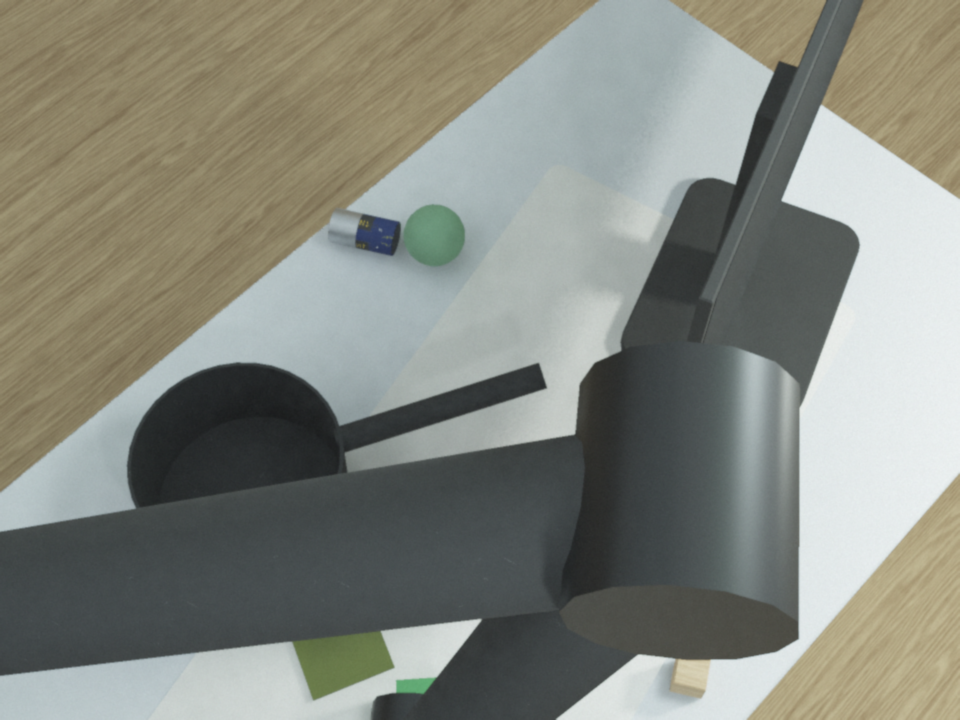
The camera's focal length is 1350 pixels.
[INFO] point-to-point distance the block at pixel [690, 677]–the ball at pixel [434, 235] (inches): 17.4
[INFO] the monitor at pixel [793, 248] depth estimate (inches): 49.2
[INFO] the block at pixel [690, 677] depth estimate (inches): 41.2
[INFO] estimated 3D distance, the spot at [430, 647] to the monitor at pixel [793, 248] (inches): 19.7
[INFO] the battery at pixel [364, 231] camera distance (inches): 48.6
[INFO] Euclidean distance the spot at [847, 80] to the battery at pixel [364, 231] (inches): 47.3
